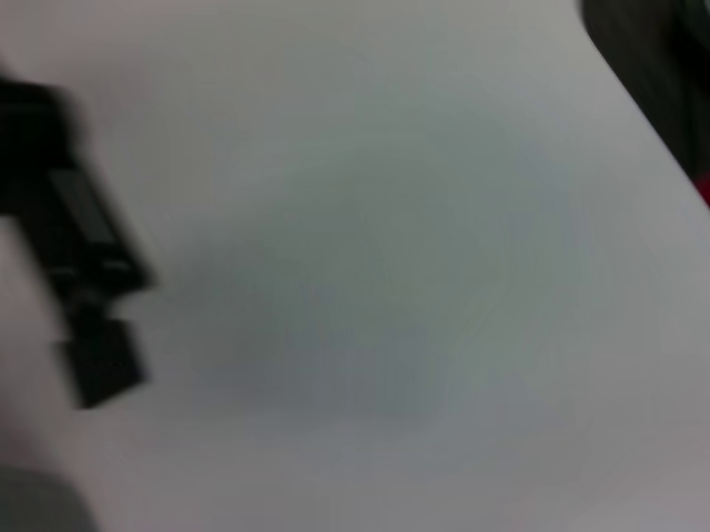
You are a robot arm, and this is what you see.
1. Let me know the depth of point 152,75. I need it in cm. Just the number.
35.7
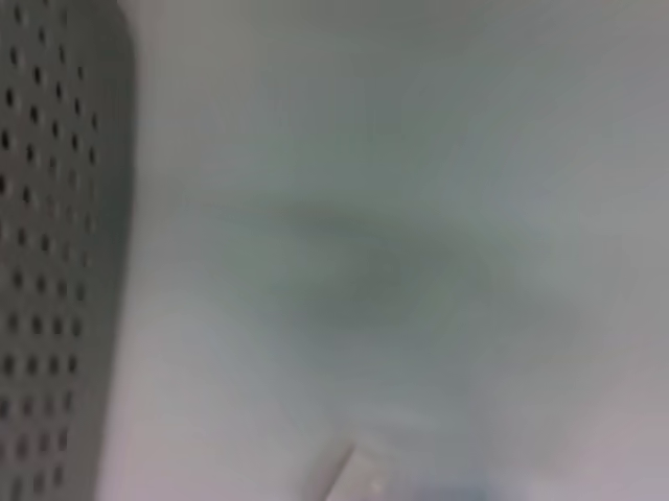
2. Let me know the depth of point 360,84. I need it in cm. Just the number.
22.0
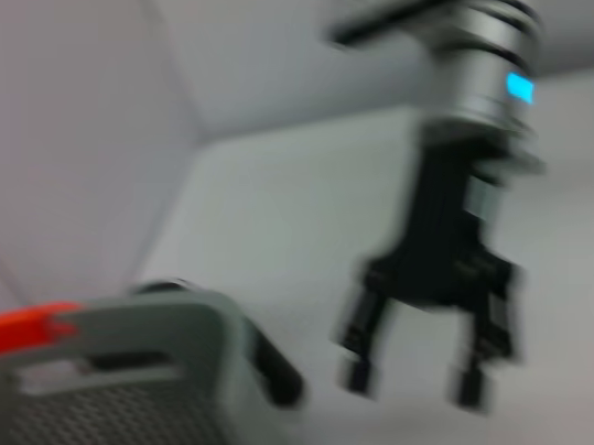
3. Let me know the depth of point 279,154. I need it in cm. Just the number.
80.2
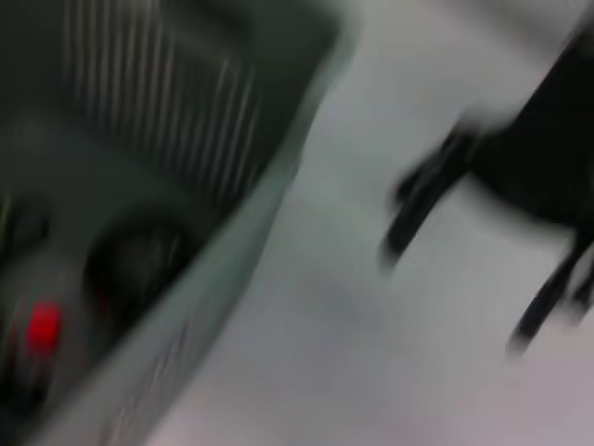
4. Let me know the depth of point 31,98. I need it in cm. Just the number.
43.8
